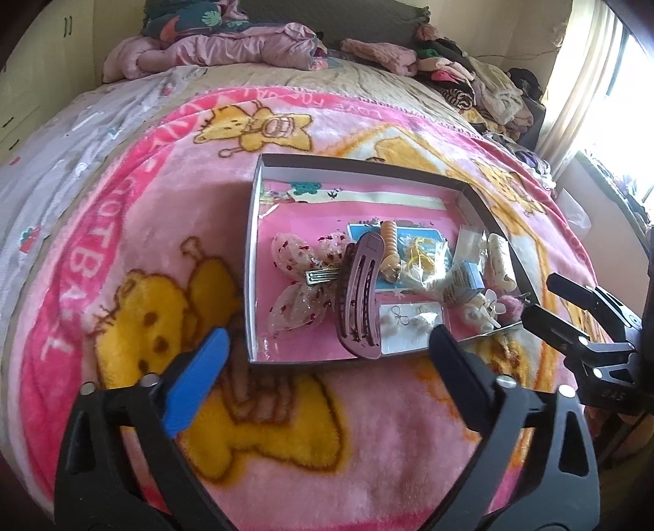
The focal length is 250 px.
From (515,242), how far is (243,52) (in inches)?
48.11

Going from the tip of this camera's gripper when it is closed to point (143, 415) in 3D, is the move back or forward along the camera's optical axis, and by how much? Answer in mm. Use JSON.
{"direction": "back", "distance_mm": 87}

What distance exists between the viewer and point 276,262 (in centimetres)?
21.7

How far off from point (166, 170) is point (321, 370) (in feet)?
1.025

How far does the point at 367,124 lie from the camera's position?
1.550 feet

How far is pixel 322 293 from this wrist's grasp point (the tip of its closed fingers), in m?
0.059

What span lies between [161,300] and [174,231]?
7.7 centimetres

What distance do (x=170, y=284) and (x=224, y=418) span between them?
11.9 cm

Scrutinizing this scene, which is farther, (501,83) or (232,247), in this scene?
(501,83)

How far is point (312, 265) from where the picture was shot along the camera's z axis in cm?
19.3

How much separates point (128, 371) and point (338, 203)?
0.269m

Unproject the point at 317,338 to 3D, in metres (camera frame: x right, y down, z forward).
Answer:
(-0.007, 0.059, 0.184)

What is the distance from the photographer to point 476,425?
0.061 m

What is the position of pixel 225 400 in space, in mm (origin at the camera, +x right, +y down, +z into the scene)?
(-69, 96, 144)

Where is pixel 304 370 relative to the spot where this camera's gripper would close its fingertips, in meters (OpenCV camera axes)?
(-0.016, 0.045, 0.041)

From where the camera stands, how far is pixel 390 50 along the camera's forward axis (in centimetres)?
109.4

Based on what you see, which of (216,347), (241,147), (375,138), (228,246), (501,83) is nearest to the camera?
(216,347)

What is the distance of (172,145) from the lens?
12.37 inches

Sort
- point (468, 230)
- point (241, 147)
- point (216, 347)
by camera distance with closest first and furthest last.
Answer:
point (216, 347) < point (468, 230) < point (241, 147)

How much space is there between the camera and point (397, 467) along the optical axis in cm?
13.7

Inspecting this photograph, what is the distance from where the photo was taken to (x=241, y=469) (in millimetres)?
117

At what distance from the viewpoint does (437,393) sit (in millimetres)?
174

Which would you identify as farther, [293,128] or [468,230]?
[293,128]

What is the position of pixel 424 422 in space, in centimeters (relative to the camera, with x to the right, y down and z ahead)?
(7.8, 12.9, 15.9)

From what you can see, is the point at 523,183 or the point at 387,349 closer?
the point at 387,349

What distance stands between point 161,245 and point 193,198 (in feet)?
0.232

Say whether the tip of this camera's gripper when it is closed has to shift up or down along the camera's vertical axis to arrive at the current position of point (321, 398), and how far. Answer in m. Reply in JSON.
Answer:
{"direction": "down", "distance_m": 0.064}
